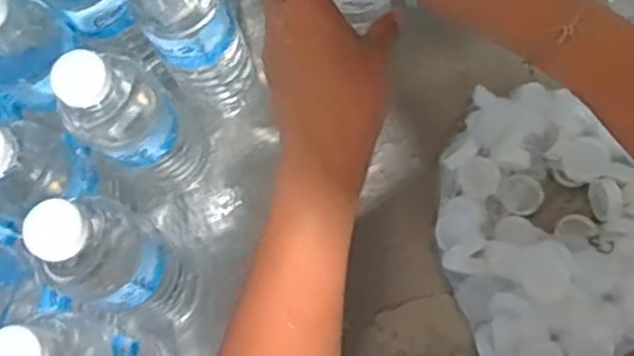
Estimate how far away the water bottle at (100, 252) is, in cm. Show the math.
Edge pixels: (22, 239), (195, 274)
True size ≈ 11.3 cm
Apparent size = sqrt((195 - 22)^2 + (274 - 239)^2) = 177 px
Focal length ≈ 720 px
Distance from the camera = focal length * true size / apparent size = 720 * 11.3 / 177 = 46.0 cm
